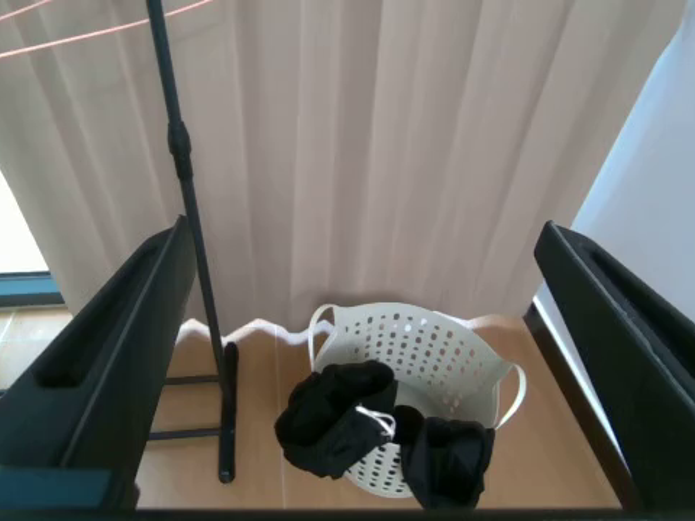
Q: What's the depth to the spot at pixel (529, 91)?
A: 40.2 in.
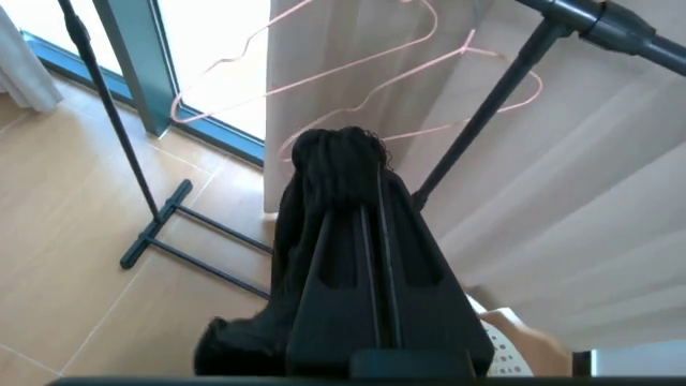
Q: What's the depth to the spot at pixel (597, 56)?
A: 21.2 in.
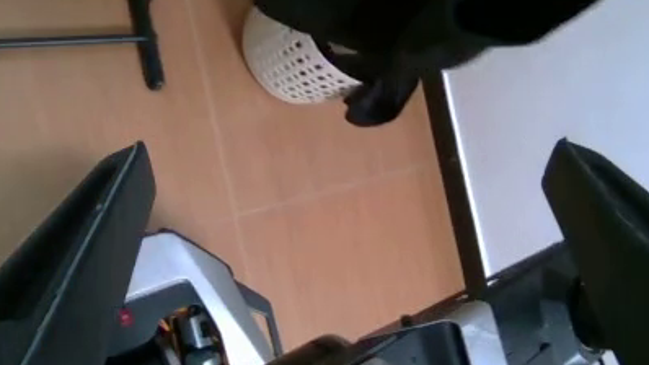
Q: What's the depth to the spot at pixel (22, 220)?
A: 42.4 in.
